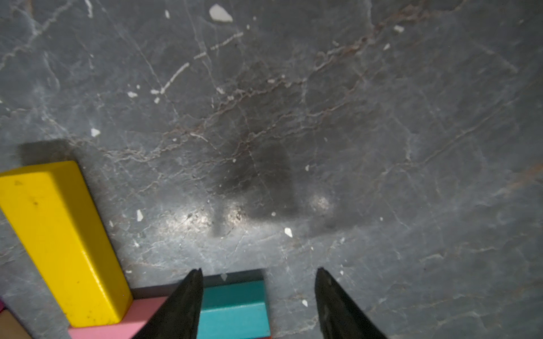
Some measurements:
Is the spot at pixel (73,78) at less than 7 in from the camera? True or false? True.
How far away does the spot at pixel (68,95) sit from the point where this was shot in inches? 3.4
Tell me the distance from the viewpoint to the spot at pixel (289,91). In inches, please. 3.4
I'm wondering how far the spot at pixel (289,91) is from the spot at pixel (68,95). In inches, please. 3.9
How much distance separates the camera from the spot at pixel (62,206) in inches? 3.5
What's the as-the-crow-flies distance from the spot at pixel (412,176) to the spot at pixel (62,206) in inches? 6.9
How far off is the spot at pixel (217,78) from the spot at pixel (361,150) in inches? 3.0
